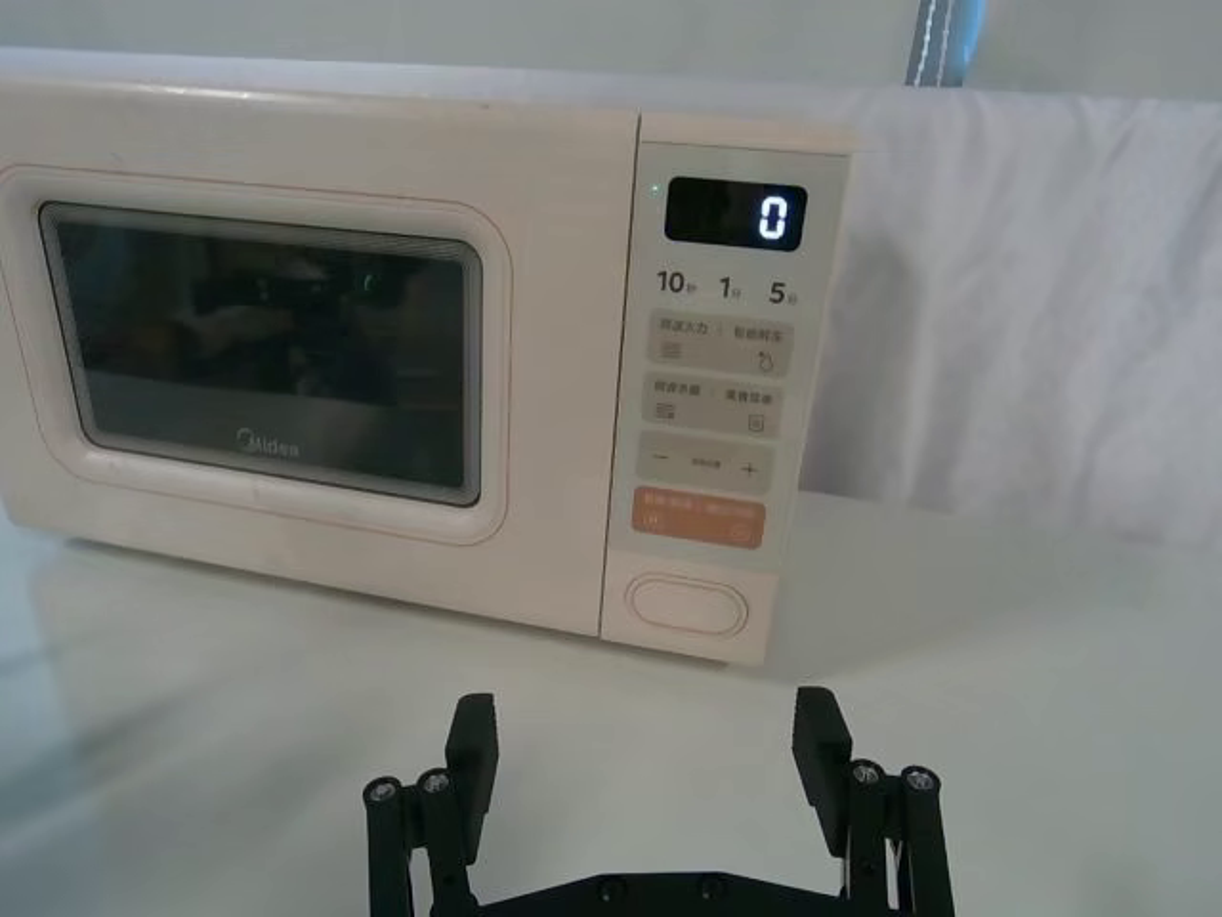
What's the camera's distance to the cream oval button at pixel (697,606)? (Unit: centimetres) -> 35.2 cm.
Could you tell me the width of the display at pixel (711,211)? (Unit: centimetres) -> 2.3 cm.
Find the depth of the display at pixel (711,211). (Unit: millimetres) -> 287 mm.
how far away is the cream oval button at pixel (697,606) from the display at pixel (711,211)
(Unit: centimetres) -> 17.6 cm.
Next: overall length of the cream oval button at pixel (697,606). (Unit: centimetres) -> 5.6 cm.
